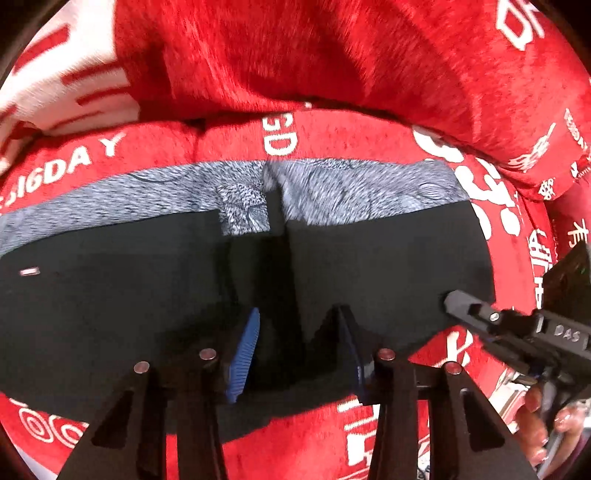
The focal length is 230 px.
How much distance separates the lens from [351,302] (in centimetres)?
16.6

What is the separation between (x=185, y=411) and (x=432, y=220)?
0.816 ft

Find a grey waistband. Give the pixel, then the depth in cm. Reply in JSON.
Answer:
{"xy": [351, 188], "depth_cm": 19.5}

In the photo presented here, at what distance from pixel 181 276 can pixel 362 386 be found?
13.5 cm

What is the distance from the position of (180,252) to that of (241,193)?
6.6 centimetres

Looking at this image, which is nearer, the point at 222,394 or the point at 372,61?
the point at 222,394

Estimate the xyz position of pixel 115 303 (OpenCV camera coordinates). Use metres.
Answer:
(-0.135, 0.040, 0.126)

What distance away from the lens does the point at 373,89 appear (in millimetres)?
191

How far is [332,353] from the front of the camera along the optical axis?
150mm

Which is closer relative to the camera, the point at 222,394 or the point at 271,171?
the point at 222,394

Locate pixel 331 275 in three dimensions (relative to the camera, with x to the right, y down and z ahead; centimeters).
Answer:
(2.6, 2.0, 17.0)

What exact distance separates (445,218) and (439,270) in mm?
64

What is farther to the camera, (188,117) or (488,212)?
(488,212)

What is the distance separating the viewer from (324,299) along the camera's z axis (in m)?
0.16

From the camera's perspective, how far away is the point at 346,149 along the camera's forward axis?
0.712ft

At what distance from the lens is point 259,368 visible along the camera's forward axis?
0.14 metres

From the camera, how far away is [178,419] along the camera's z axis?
4.8 centimetres

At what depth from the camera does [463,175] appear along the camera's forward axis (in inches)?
10.70

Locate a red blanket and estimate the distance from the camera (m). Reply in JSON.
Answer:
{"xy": [332, 55], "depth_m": 0.145}
